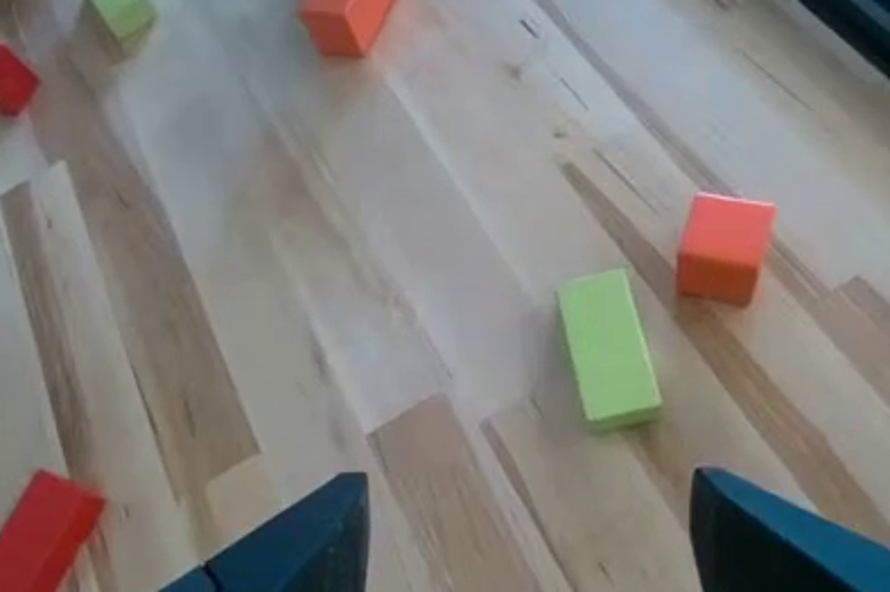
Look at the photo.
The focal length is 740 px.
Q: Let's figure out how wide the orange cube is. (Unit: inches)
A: ~1.2 inches
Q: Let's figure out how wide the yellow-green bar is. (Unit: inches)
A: ~1.2 inches
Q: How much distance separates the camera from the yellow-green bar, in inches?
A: ~11.3 inches
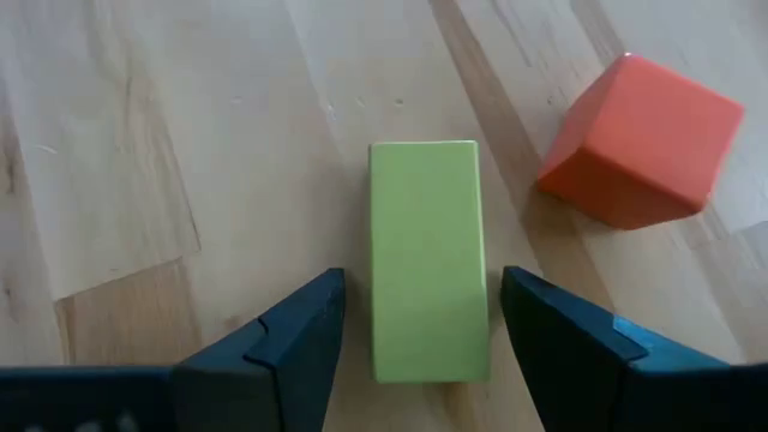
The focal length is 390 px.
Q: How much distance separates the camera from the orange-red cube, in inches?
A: ~3.3 inches
